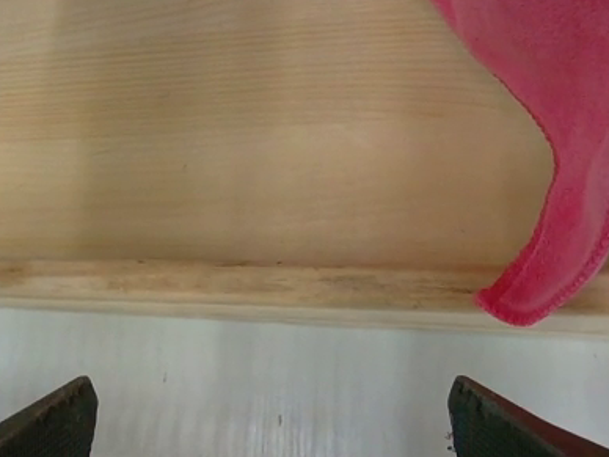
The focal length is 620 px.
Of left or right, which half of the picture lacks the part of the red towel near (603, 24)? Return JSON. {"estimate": "left"}
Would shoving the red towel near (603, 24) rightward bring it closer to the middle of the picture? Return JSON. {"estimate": "no"}
